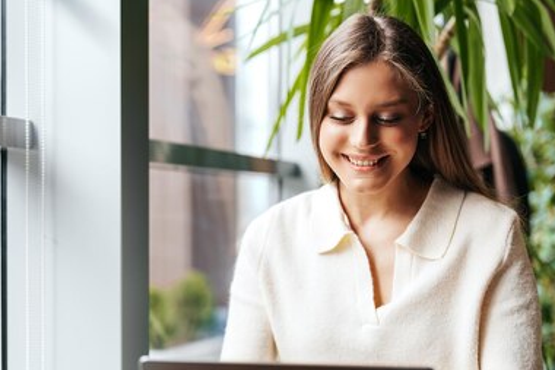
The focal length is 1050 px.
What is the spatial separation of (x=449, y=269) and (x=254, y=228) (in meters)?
0.35

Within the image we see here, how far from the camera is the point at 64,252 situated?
208cm

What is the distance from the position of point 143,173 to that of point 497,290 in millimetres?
821

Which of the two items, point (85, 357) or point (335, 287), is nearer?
point (335, 287)

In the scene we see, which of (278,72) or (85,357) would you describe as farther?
(278,72)

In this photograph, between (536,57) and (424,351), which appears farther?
(536,57)

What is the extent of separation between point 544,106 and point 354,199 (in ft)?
8.60

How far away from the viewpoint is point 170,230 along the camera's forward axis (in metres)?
2.89

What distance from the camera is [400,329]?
166 centimetres

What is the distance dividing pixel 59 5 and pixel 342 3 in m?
0.62

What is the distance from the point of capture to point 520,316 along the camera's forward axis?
1581 millimetres

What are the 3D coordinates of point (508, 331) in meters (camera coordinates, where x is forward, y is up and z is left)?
(1.57, -0.22, -0.34)

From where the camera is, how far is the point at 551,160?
4.24 m

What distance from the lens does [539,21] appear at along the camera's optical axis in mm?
2320

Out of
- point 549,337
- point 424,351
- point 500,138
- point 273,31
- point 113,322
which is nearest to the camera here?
point 424,351

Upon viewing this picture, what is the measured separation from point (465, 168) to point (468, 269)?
193 mm

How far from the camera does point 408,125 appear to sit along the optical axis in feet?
5.44

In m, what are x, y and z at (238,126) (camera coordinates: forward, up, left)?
(3.38, 0.19, 0.12)

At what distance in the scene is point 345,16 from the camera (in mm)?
2214

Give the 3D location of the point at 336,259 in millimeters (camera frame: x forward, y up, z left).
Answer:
(1750, -123, -98)

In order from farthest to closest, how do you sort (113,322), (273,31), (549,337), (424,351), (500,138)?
(549,337) > (273,31) > (500,138) > (113,322) > (424,351)

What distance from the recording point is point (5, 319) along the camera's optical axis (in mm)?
2074

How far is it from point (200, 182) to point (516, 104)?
1072 mm
